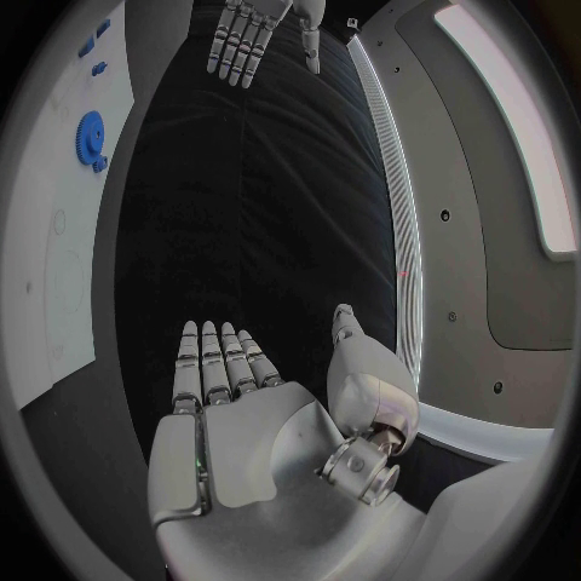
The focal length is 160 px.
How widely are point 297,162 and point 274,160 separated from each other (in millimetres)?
143

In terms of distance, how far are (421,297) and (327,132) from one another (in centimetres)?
125.0

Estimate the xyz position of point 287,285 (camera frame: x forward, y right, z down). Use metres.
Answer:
(0.753, 0.005, -0.017)

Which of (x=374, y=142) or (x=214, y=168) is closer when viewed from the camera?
(x=214, y=168)

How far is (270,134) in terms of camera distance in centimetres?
73.6

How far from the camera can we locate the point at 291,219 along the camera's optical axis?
77.3 cm

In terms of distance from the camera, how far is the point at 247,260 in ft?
2.206

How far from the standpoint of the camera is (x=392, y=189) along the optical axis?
1259 millimetres

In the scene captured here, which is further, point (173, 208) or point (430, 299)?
point (430, 299)

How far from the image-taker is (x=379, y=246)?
1.129 m

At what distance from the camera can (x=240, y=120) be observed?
658mm

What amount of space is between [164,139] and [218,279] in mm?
598

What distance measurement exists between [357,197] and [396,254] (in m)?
0.559

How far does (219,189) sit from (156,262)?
352mm

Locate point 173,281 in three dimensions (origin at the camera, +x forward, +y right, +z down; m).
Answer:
(0.538, -0.429, -0.026)

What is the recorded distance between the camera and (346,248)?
948 mm

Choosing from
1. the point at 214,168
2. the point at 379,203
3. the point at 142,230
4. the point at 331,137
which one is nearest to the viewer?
the point at 142,230

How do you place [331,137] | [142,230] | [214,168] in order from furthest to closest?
[331,137] → [214,168] → [142,230]

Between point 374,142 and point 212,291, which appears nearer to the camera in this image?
point 212,291

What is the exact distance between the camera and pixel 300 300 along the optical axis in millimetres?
782

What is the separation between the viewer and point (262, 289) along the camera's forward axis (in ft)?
2.285

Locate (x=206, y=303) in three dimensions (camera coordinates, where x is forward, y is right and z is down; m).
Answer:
(0.592, -0.310, 0.042)

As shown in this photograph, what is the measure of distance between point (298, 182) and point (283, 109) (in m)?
0.447
